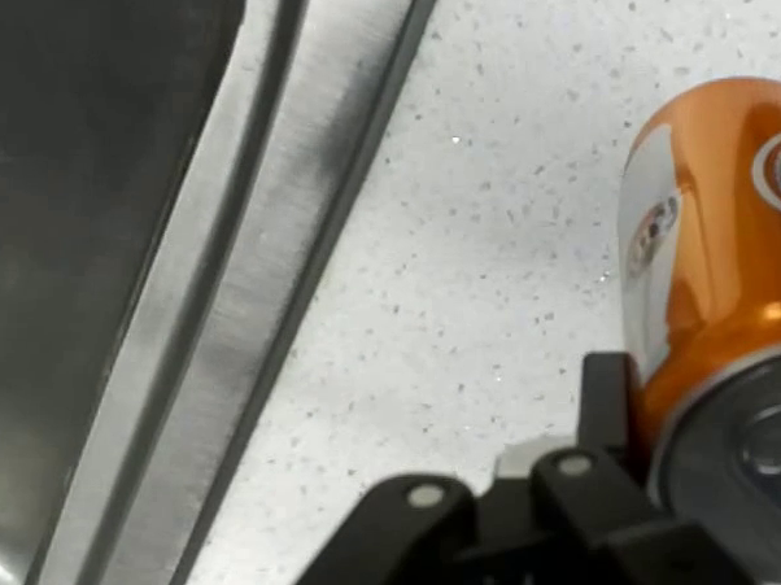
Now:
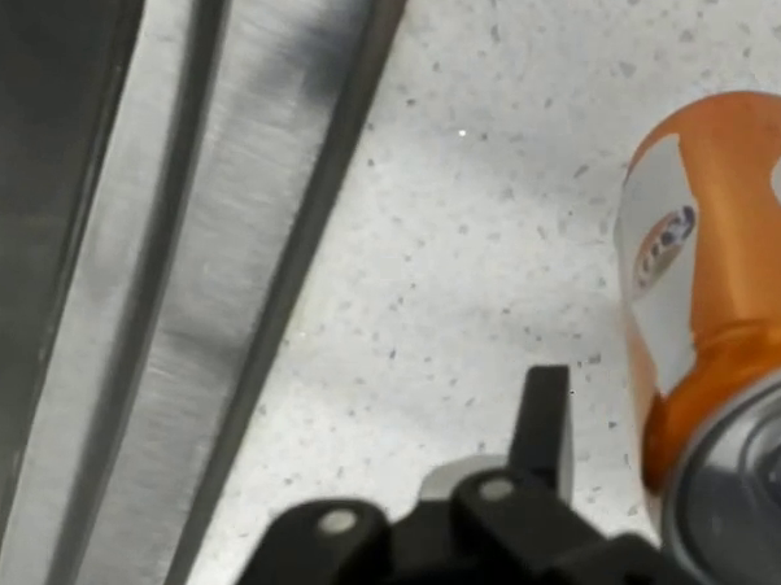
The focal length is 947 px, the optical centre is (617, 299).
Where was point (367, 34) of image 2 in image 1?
[391, 67]
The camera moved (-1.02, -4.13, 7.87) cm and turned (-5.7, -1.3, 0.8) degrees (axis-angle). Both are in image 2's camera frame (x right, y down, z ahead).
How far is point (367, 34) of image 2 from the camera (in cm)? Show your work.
In image 1: (391, 67)
Lens distortion: small
Corrected for the turn = (391, 67) rotated by (5.7, 1.3, -0.8) degrees = (403, -31)
Parallax in y = -31 - 34 = -65 px
Pixels from centre = -31 - 299 = -330 px
Depth = (focal length × move down - pixels from centre × move ahead) / parallax = (947 × (-4.13) - (-330) × 7.87) / (-65) = (-3911.11 - (-2597.1)) / (-65) = -1314.01 / (-65) = 20.2 cm
